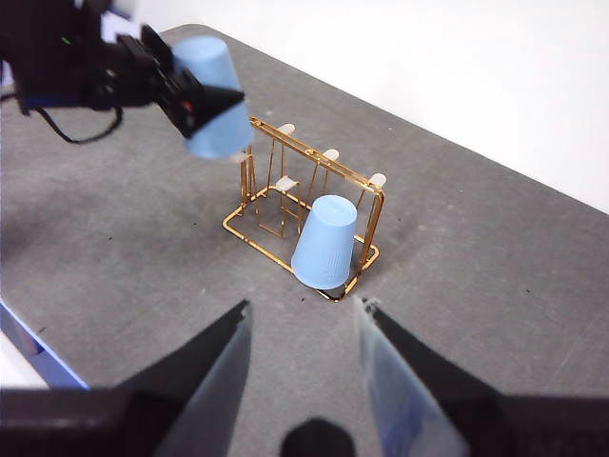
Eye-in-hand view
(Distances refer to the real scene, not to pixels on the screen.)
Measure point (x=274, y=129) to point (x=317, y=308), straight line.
approx 10.0 inches
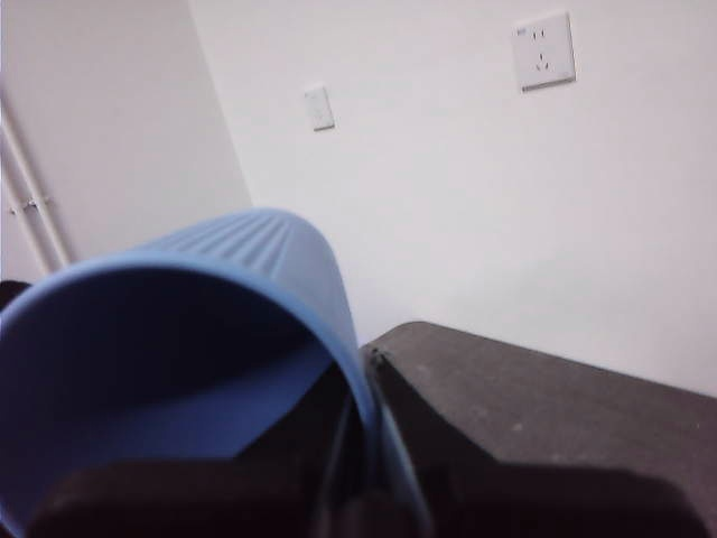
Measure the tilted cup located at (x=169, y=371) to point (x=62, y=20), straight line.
approx 52.5 inches
